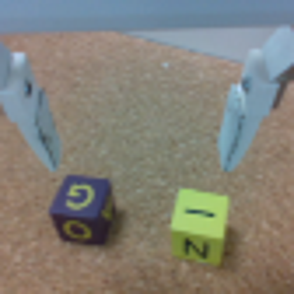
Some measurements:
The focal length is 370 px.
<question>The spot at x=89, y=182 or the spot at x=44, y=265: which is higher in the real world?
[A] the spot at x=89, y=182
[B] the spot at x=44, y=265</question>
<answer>[A] the spot at x=89, y=182</answer>
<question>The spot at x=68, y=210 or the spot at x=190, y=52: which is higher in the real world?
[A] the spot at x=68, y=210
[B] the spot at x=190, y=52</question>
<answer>[A] the spot at x=68, y=210</answer>
